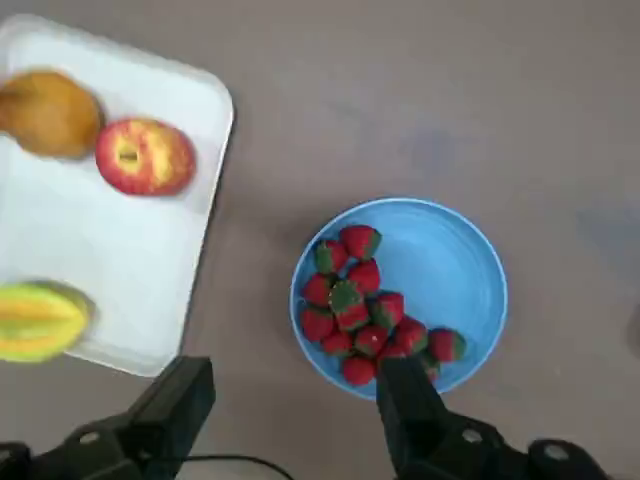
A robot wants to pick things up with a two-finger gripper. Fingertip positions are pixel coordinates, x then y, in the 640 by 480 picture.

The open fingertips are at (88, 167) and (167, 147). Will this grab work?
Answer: No

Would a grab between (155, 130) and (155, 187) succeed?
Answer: No

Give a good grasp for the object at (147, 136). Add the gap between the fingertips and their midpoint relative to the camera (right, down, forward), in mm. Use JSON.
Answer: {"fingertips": [[147, 107], [153, 208]], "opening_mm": 86, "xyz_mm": [-150, -74, 335]}

